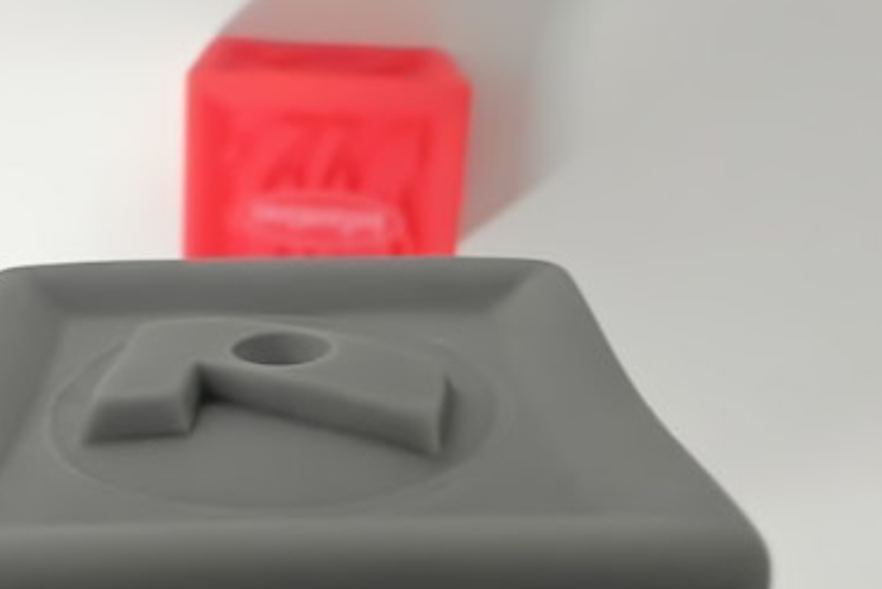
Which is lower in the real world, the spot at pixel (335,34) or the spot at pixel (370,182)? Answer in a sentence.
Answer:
It's the spot at pixel (335,34).
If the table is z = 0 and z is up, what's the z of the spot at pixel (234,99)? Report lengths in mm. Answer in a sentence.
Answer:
It's 50 millimetres up.
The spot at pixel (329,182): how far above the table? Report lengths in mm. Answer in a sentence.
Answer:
It's 50 millimetres up.
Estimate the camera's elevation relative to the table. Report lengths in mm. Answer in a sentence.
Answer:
It's 276 millimetres up.
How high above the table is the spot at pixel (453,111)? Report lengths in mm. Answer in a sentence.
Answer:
Its height is 50 millimetres.
